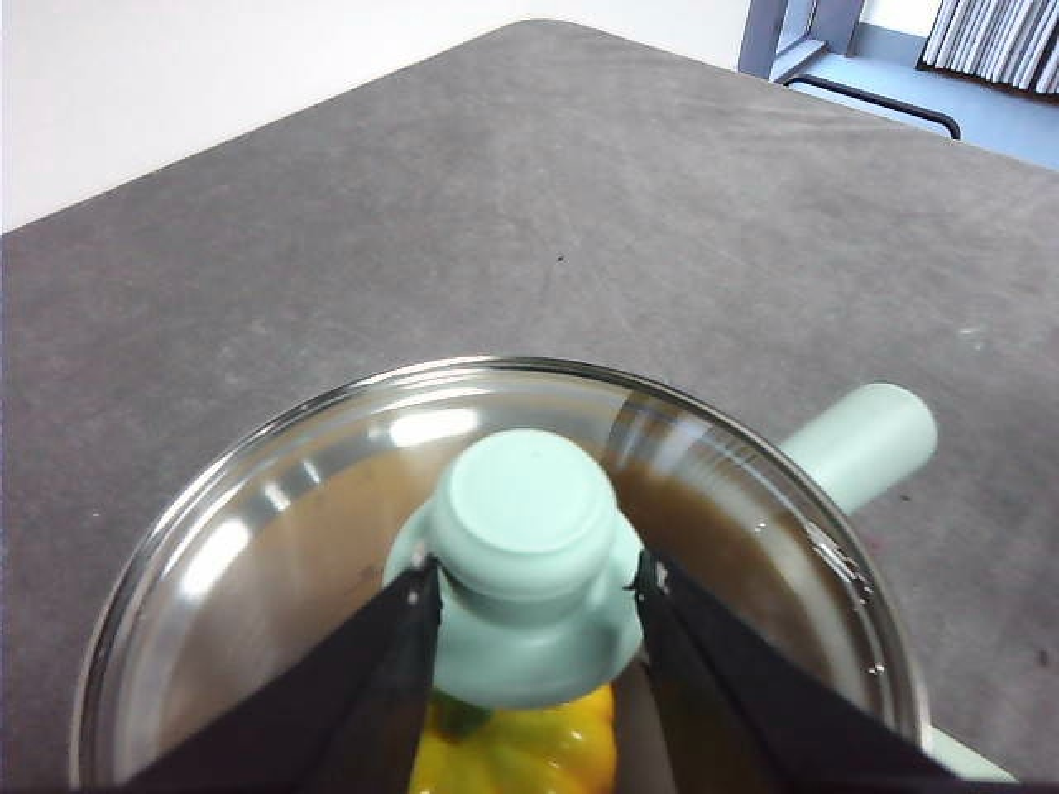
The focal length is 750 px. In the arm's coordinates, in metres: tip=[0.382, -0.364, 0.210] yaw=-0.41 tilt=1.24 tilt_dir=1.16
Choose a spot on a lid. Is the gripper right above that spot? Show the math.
Lid: pixel (282, 530)
Going straight down, the gripper lands at: (548, 578)
Offset right in the image ≈ -0.061 m
Offset up in the image ≈ 0.040 m
Image right, in the arm's axes = (cos(yaw), sin(yaw)) = (cos(-0.41), sin(-0.41)) = (0.917, -0.399)
Image up, in the arm's axes = (-sin(yaw), cos(yaw)) = (0.399, 0.917)
Move = offset right × image right + offset up × image up = -0.061 × (0.917, -0.399) + 0.040 × (0.399, 0.917) = (-0.040, 0.061) m
Goal = tip + move = (0.382, -0.364) + (-0.040, 0.061) = (0.342, -0.303) m
Distance to move = √((-0.040)² + 0.061²) = 0.073 m
Lined up (within 0.02 m)? 0.073 ≥ 0.02, so no
